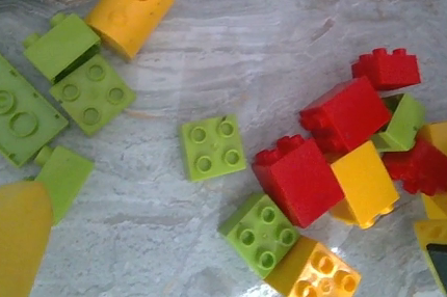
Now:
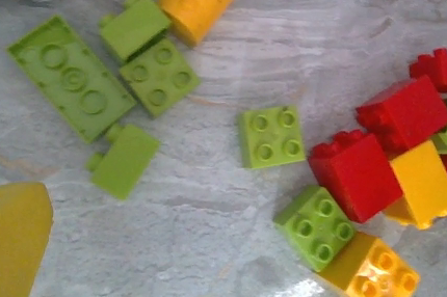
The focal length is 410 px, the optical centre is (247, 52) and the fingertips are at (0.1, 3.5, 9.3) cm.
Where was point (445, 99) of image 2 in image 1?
[385, 97]
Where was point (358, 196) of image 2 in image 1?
[299, 201]
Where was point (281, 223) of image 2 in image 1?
[224, 233]
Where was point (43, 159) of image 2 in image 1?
out of view
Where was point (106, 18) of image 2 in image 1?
[31, 37]
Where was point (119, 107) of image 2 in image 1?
[51, 128]
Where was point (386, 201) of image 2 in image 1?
[327, 204]
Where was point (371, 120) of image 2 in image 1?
[312, 124]
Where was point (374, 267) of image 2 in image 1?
[315, 271]
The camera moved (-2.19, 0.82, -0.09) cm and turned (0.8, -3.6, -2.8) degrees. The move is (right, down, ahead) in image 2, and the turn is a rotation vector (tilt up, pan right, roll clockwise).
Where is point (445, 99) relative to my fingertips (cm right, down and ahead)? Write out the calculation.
Same point in image 1: (385, 97)
Lens distortion: small
With the camera's turn undone = (385, 97) rotated by (-0.8, 3.6, 2.8) degrees = (412, 111)
Parallax in x = 412 − 445 = -33 px
Pixels from centre = 412 − 247 = 165 px
Depth = (focal length × move right − pixels from centre × move ahead) / parallax = (410 × (-2.19) − 165 × (-0.09)) / (-33) = (-897.9 − (-14.85)) / (-33) = -883.05 / (-33) = 26.8 cm
Right of the camera ≈ 13.1 cm
Down from the camera ≈ 3.1 cm
Offset = (right, down, depth) − fingertips = (13.1, 3.1, 26.8) − (0.1, 3.5, 9.3) = (13.0, -0.4, 17.5) cm
Between the fingers? no
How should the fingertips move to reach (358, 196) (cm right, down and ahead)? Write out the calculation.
Same point in image 1: (299, 201)
Lens distortion: small
With the camera's turn undone = (299, 201) rotated by (-0.8, 3.6, 2.8) degrees = (318, 212)
Parallax in x = 318 − 358 = -40 px
Pixels from centre = 318 − 247 = 71 px
Depth = (focal length × move right − pixels from centre × move ahead) / parallax = (410 × (-2.19) − 71 × (-0.09)) / (-40) = (-897.9 − (-6.39)) / (-40) = -891.51 / (-40) = 22.3 cm
Right of the camera = (x − centre x) × depth / focal length = (358 − 247) × 22.3 / 410 = 6.0 cm
Down from the camera = (y − centre y) × depth / focal length = (196 − 52) × 22.3 / 410 = 7.8 cm
Offset = (right, down, depth) − fingertips = (6.0, 7.8, 22.3) − (0.1, 3.5, 9.3) = (5.9, 4.3, 13.0) cm
Between the fingers? no
